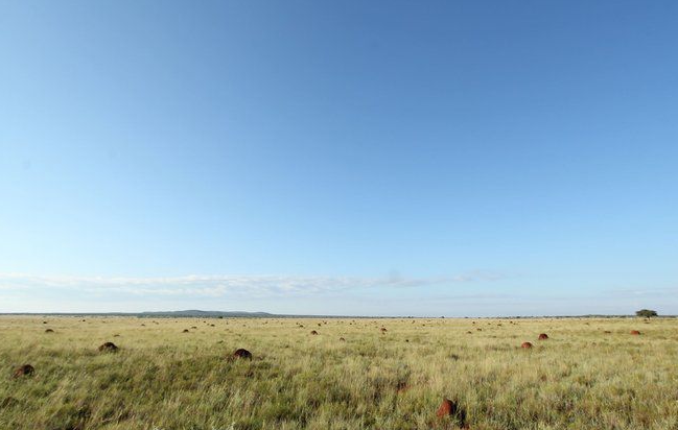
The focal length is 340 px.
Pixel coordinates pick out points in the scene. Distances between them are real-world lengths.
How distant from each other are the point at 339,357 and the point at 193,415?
8191mm

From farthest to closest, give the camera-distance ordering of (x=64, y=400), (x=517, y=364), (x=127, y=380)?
(x=517, y=364), (x=127, y=380), (x=64, y=400)

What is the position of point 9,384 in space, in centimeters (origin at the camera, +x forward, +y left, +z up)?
(830, 763, -405)

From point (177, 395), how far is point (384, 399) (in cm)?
460

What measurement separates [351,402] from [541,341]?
1664cm

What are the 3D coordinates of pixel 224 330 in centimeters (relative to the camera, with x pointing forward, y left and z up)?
(3072, 1014, -1066)

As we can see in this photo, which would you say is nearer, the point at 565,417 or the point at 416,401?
the point at 565,417

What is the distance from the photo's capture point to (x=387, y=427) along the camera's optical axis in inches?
217

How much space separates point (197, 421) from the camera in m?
5.84

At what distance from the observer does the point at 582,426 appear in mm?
5247

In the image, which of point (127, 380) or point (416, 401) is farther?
point (127, 380)

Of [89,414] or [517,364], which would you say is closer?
[89,414]

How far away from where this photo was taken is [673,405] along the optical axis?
6079 mm

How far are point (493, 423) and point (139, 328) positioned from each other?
38.9 meters

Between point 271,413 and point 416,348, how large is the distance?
38.3 feet

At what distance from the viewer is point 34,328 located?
33286 millimetres

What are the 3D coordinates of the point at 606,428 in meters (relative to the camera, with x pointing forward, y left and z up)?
(5.17, -4.50, -3.62)

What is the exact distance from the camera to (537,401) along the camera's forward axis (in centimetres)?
681

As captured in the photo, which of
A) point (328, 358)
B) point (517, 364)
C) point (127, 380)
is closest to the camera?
point (127, 380)

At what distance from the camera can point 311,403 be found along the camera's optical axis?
7209 millimetres

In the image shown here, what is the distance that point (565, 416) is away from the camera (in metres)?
5.92

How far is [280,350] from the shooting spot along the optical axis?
15522 millimetres

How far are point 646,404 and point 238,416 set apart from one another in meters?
8.16
